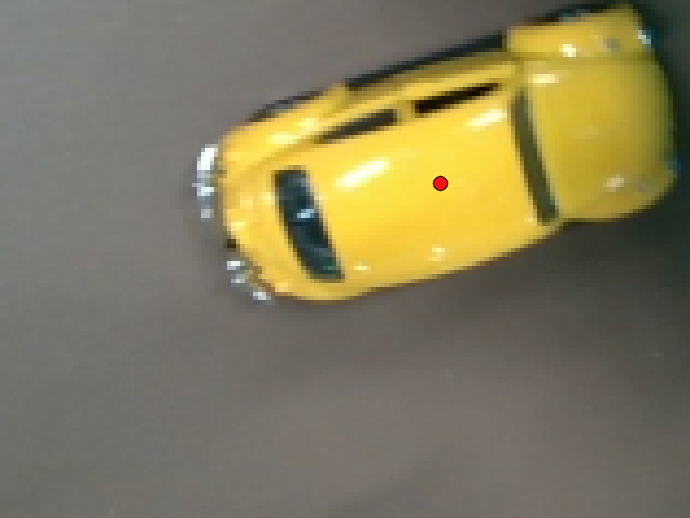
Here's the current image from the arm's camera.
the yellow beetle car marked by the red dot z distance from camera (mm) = 198
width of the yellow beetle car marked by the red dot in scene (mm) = 45
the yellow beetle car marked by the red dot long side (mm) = 104
